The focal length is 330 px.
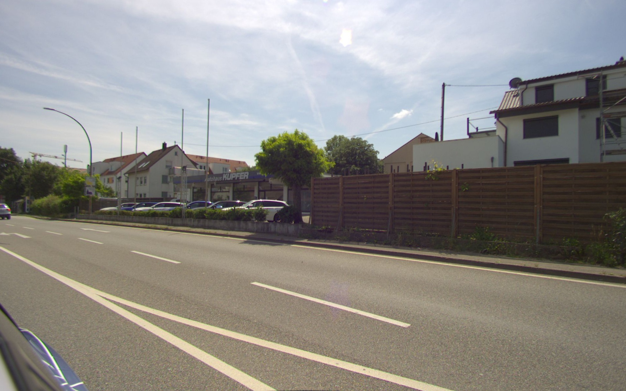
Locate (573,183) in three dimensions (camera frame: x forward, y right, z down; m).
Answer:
(7.29, 5.94, -0.25)

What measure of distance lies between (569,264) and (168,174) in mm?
58928

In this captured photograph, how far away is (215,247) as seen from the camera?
10.7 m

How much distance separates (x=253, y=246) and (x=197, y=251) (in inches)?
70.6

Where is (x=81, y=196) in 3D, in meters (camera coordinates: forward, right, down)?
(32.66, -22.81, 0.24)

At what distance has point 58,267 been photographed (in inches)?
297

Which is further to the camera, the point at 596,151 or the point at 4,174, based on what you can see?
the point at 4,174

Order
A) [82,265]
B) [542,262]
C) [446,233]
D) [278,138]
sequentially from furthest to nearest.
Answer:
[278,138]
[446,233]
[82,265]
[542,262]

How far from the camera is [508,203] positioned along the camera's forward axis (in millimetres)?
8063

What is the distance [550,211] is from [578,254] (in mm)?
1034

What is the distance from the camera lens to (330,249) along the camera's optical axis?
384 inches

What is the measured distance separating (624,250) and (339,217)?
7.04 m

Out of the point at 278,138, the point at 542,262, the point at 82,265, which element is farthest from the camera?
the point at 278,138

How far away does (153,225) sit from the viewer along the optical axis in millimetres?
21376

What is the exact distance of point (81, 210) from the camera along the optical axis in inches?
1324

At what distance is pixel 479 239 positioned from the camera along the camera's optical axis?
27.3 feet

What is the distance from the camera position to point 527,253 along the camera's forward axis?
7536 mm

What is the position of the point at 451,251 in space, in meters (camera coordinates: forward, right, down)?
(8.42, 3.71, 1.44)

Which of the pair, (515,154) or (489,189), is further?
(515,154)

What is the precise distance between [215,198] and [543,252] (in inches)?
1583

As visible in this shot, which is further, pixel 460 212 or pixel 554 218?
pixel 460 212

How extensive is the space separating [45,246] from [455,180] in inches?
546

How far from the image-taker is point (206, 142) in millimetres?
18737
